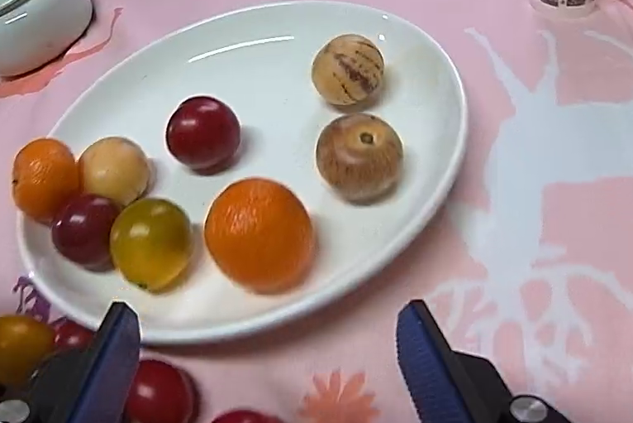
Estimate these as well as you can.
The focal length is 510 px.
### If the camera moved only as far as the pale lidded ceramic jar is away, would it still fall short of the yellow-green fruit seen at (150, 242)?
No

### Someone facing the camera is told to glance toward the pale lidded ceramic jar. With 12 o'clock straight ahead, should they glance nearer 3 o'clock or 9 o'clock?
3 o'clock

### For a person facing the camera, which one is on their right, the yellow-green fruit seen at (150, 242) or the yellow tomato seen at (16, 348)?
The yellow tomato

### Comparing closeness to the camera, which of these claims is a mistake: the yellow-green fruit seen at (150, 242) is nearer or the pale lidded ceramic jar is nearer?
The pale lidded ceramic jar is nearer

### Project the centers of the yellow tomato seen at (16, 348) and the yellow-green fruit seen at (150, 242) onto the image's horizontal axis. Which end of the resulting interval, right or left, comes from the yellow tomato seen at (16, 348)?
Left

